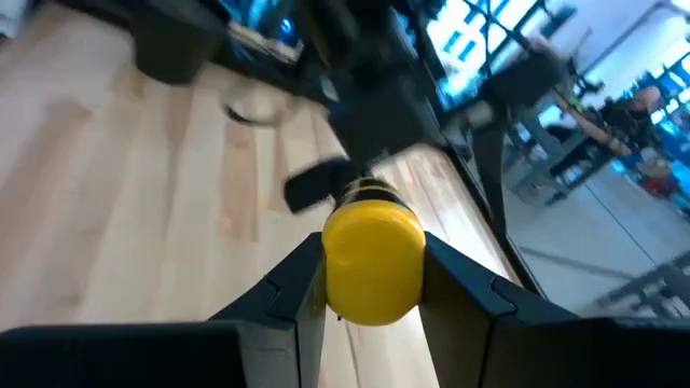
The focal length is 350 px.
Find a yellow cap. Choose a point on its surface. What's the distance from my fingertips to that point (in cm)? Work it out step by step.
Where the fingertips would meet: pixel (378, 251), depth ≈ 10.9 cm
Yellow cap: pixel (372, 237), depth ≈ 9.4 cm
Forward = object depth - fingertip depth = 9.4 - 10.9 = -1.5 cm
Right of the fingertips ≈ -0.3 cm
Down from the fingertips ≈ -0.6 cm
Distance = √(forward² + right² + down²) = √((-1.5)² + (-0.3)² + (-0.6)²) = 1.6 cm
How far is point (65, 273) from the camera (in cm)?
25.5
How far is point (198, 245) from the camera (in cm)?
32.6
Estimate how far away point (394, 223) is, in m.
0.094
